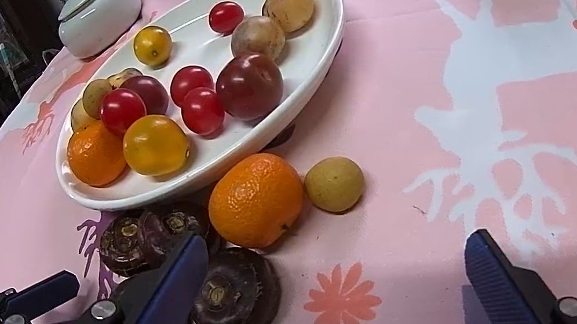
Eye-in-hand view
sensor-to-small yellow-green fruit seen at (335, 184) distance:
157 mm
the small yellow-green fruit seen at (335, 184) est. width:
28 mm
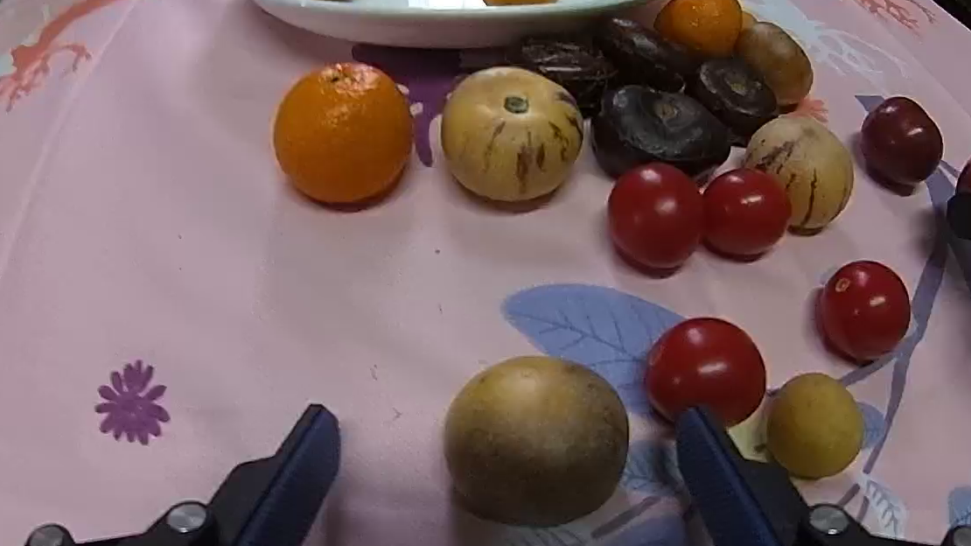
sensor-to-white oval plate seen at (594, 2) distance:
192 mm
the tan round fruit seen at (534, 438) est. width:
40 mm
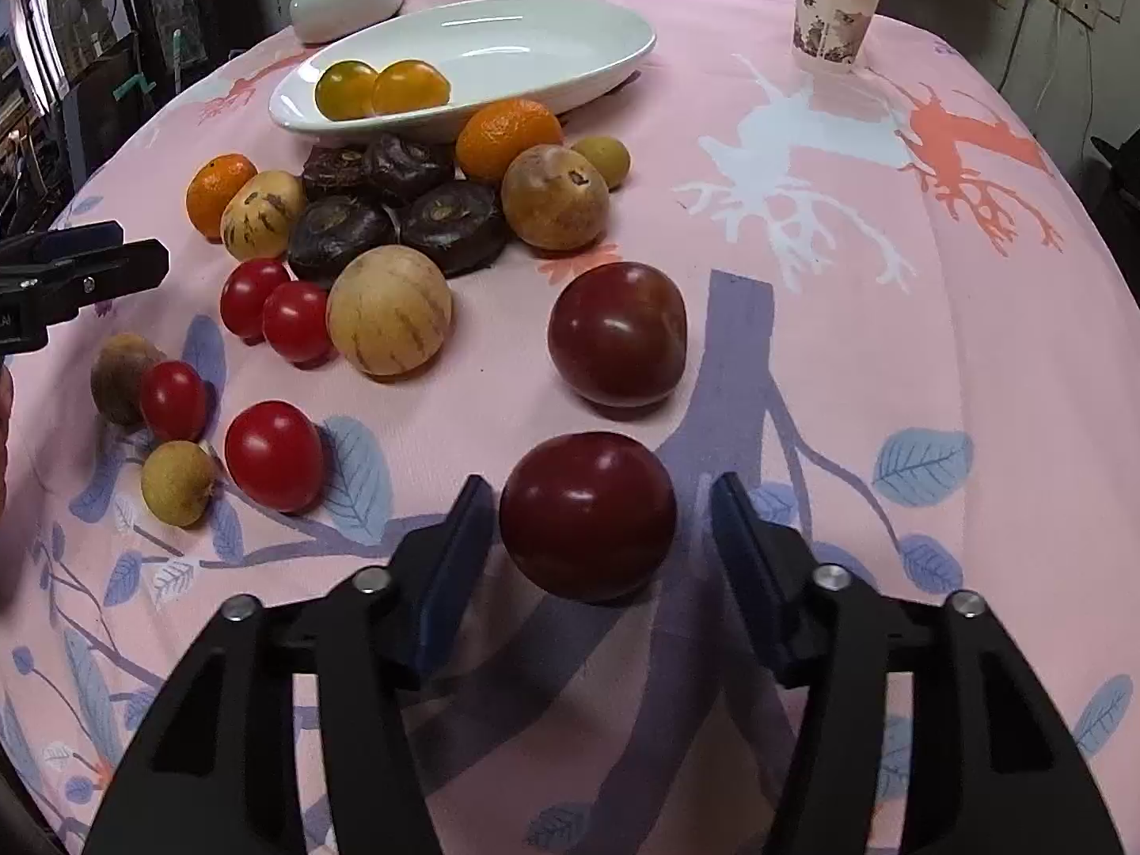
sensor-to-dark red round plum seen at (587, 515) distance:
93 mm
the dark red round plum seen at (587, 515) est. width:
39 mm
